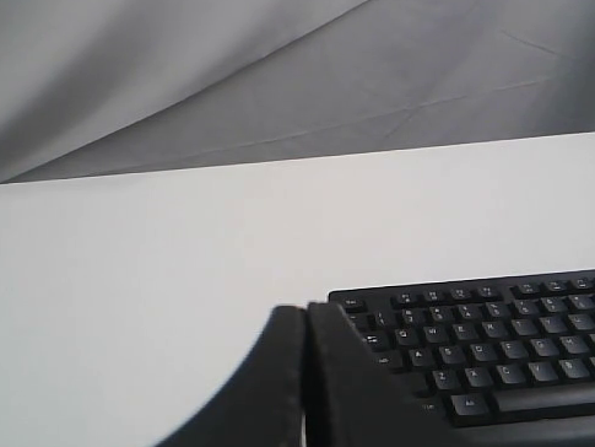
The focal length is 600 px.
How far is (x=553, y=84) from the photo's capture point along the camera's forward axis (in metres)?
1.003

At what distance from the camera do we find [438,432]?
0.236 ft

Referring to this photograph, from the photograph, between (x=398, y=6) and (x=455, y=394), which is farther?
(x=398, y=6)

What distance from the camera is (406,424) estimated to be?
74 mm

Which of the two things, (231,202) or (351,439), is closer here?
(351,439)

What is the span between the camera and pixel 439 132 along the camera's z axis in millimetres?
1033

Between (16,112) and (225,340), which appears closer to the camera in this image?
(225,340)

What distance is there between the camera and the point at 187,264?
0.497 meters

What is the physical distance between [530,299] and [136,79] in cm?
68.2

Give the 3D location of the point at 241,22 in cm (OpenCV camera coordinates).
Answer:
(-8.2, -29.2, 87.5)

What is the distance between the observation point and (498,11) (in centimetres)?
94.4

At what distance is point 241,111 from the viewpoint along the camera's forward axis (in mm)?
955

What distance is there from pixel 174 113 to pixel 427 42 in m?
0.414

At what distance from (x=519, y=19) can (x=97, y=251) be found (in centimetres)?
75.7

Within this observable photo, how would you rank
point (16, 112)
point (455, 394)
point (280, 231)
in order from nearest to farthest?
point (455, 394)
point (280, 231)
point (16, 112)

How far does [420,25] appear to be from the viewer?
0.938m

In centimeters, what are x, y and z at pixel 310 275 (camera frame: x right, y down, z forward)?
(1.1, 4.1, 47.6)

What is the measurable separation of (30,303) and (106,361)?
3.98 inches

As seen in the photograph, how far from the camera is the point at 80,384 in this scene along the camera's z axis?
1.279 feet

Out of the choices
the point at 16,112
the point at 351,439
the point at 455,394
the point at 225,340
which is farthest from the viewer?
the point at 16,112

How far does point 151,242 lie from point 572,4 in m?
0.779

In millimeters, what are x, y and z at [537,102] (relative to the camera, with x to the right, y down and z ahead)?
(407, -205, 1023)

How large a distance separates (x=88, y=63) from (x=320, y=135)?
0.374 metres
